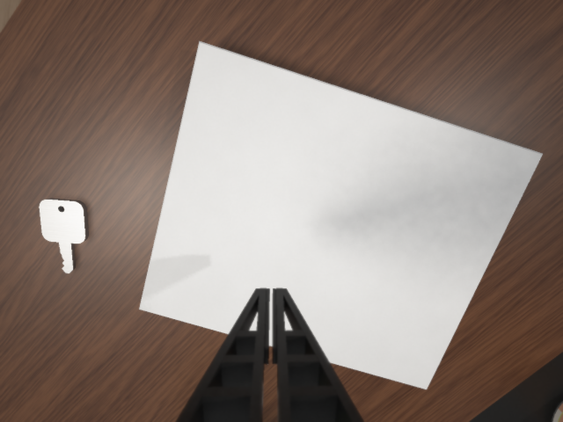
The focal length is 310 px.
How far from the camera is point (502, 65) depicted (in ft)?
0.565

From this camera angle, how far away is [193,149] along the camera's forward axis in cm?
16.4

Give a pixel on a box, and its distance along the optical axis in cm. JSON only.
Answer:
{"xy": [329, 214], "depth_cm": 17.1}

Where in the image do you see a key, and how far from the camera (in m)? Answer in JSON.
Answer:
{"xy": [64, 226], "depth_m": 0.194}

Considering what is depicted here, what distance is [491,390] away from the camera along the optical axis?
0.721 ft

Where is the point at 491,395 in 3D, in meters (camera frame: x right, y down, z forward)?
(0.149, 0.131, 0.221)

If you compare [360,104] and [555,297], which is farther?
[555,297]

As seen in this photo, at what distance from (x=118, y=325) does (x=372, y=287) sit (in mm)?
172

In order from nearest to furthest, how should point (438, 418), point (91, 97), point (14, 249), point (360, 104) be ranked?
point (360, 104) < point (91, 97) < point (14, 249) < point (438, 418)

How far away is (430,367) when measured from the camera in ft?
0.629

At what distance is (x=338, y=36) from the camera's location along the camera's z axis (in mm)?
170

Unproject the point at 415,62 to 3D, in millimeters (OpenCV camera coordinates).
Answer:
(75, -83, 173)

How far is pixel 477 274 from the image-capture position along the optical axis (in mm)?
178

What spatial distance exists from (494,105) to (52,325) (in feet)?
1.032

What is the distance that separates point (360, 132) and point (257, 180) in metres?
0.060

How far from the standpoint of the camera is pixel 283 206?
6.71 inches

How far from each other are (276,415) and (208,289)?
12.0 cm

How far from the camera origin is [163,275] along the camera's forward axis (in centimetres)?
18.1

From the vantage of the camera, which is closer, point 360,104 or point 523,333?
point 360,104
